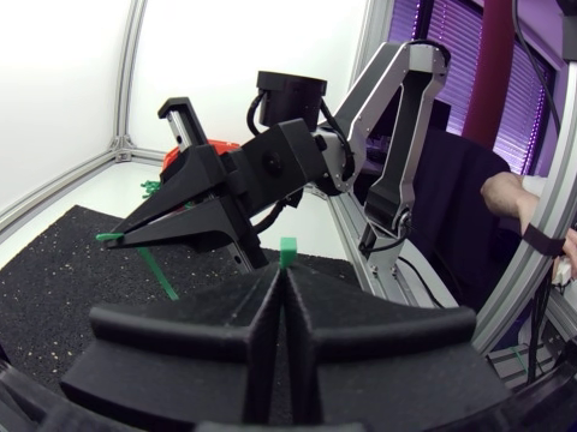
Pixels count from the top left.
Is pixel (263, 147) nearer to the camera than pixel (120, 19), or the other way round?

Pixel (263, 147).

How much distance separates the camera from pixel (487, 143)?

About 182.4 cm.

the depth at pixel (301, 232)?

About 59.7 cm.

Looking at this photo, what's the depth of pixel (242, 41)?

About 65.6 cm.

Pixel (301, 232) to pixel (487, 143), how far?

About 218.1 cm.

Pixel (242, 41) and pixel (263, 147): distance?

About 66.8 cm.

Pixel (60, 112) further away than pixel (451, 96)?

Nope.

